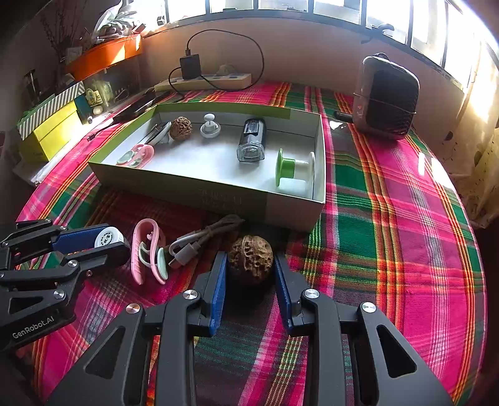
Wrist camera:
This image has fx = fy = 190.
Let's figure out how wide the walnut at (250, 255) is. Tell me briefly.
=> roughly 2.6cm
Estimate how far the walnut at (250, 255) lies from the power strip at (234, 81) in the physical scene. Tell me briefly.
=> Roughly 40.4cm.
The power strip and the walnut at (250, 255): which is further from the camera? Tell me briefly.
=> The power strip, I'd say.
